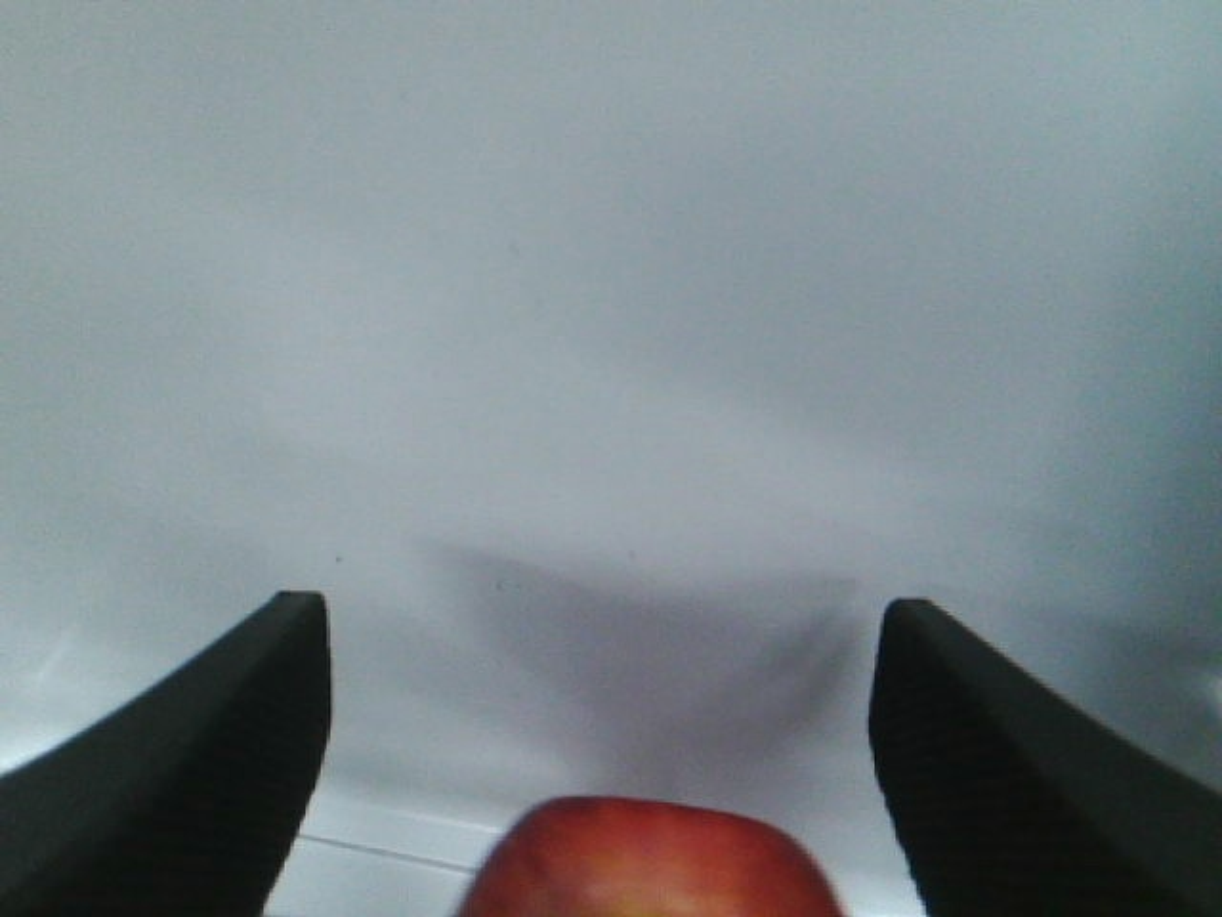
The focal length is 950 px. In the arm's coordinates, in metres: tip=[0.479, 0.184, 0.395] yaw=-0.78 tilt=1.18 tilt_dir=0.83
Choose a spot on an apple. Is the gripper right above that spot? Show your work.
Apple: at (650, 862)
Spot straight below the gripper: (630, 825)
Error right in the image ≈ 0.004 m
Error up in the image ≈ -0.006 m
Image right, in the arm's axes = (cos(yaw), sin(yaw)) = (cos(-0.78), sin(-0.78)) = (0.711, -0.703)
Image up, in the arm's axes = (-sin(yaw), cos(yaw)) = (0.703, 0.711)
Move = error right · image right + error up · image up = 0.004 · (0.711, -0.703) + (-0.006) · (0.703, 0.711) = (-0.001, -0.007) m
Target = tip + move = (0.479, 0.184) + (-0.001, -0.007) = (0.478, 0.177) m
Distance to move = √((-0.001)² + (-0.007)²) = 0.007 m
Lined up (within 0.02 m)? 0.007 < 0.02, so yes
